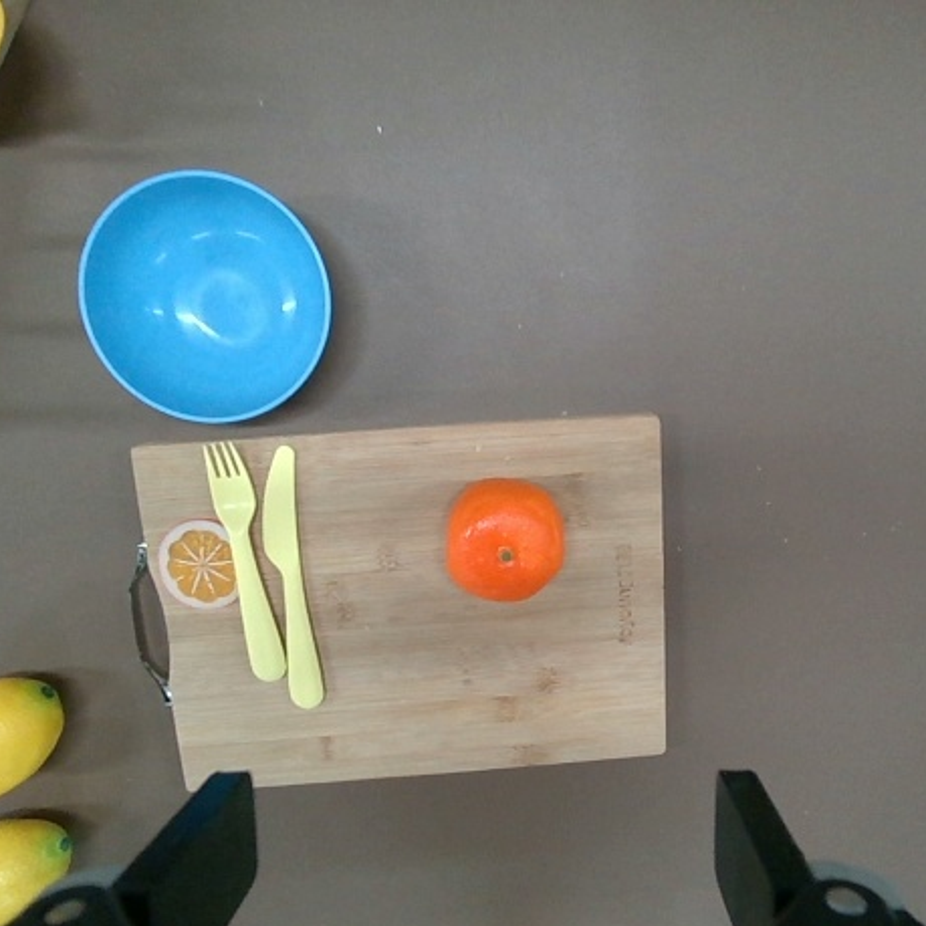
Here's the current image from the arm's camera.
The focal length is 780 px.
width of the orange at (505, 535) (centimeters): 6.7
